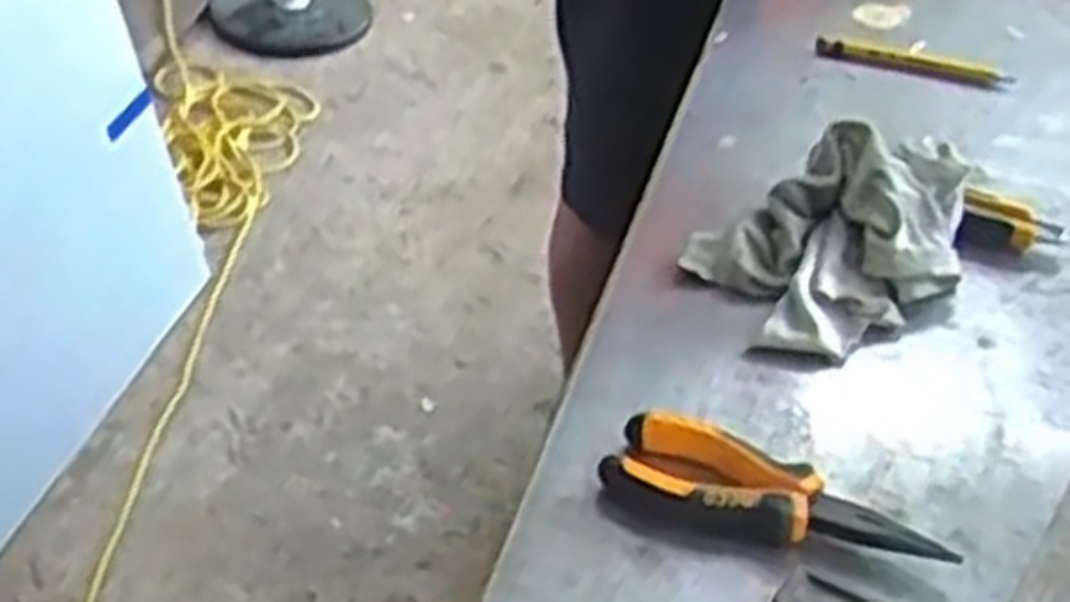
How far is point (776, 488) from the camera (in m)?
0.621
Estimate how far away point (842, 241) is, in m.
0.732
